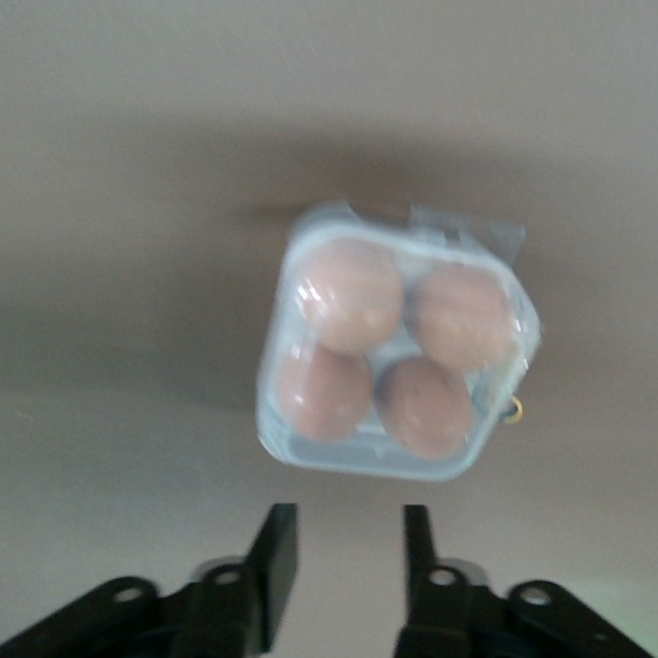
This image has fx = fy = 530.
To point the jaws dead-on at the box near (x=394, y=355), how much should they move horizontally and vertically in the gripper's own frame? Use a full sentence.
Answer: To line the gripper up with the box near (x=394, y=355) in its own frame, it should move 15 millimetres right and 46 millimetres up.
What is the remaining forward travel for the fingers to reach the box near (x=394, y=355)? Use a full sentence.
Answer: The approach depth from the fingertips to the box near (x=394, y=355) is about 83 millimetres.
